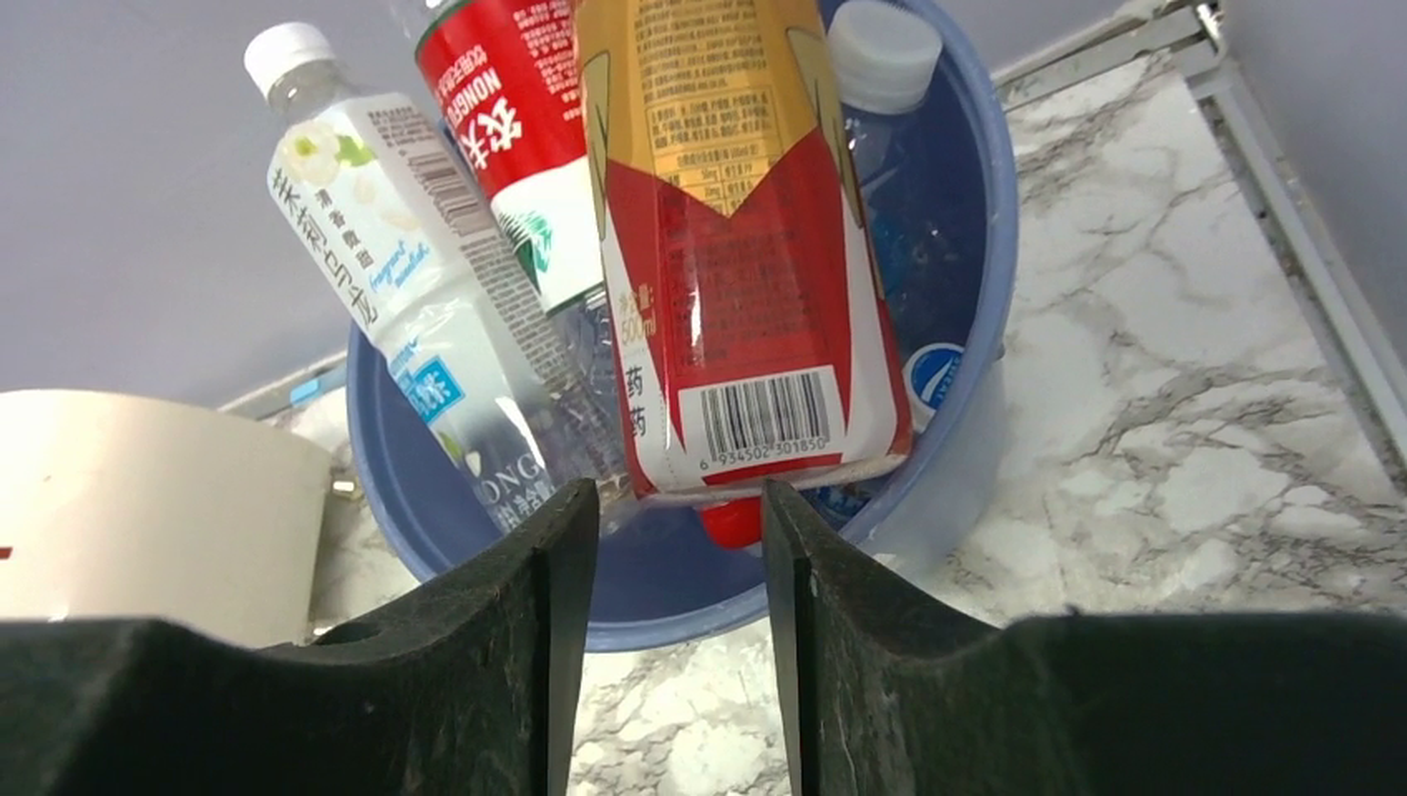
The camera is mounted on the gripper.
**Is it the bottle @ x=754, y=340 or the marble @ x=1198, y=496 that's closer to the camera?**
The bottle.

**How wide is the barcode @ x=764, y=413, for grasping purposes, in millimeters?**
Around 14 millimeters.

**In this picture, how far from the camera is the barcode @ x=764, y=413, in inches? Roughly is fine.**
Around 6 inches.

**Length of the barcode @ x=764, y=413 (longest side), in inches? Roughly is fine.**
Around 1 inch.

